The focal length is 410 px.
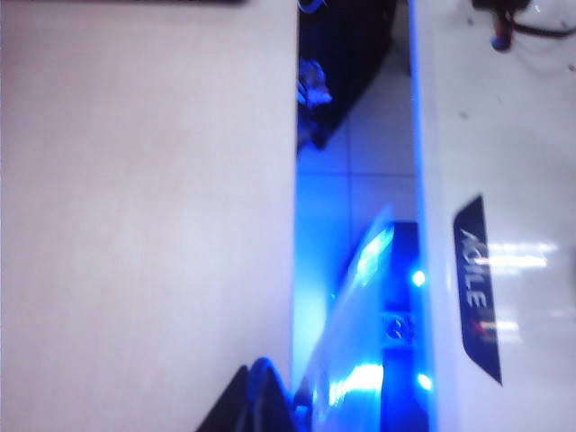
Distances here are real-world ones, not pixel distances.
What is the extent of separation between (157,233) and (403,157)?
96.2cm

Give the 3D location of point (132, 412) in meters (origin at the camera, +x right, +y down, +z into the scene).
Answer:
(-0.120, 0.144, 0.303)

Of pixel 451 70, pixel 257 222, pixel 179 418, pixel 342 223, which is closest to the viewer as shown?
pixel 179 418

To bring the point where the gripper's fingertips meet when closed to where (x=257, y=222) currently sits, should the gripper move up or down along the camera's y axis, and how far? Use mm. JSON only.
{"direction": "up", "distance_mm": 33}

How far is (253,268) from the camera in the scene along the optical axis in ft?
1.100

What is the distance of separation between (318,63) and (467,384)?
2.681 ft

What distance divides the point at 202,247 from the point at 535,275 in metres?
0.275

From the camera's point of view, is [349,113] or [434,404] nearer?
[434,404]

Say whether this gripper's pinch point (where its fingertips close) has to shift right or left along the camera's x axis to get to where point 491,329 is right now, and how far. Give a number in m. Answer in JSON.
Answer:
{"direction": "right", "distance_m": 0.163}

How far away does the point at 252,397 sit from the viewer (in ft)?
0.274

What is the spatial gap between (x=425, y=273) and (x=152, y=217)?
233mm

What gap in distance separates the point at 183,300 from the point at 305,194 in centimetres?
84.0

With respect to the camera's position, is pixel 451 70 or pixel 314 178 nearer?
pixel 451 70

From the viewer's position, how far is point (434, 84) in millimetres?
390

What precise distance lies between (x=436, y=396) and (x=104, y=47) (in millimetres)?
427

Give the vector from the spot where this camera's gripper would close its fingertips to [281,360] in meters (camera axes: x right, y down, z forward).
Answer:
(-0.002, 0.072, 0.219)

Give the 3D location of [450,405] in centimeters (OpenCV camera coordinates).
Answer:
(11.5, 14.0, 30.5)

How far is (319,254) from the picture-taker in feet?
3.605

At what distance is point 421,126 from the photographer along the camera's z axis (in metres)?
0.377

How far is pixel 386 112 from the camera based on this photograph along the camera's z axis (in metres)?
1.225

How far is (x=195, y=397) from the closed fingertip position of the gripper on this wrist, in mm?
241

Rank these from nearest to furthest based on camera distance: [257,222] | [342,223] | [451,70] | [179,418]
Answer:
[179,418] < [257,222] < [451,70] < [342,223]

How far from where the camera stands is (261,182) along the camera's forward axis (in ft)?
1.176

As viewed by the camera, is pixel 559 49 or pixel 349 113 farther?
pixel 349 113

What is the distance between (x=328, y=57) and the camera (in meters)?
0.958

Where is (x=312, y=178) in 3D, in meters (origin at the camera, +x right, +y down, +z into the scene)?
(0.049, -0.110, 1.162)

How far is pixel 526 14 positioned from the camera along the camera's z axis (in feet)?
1.293
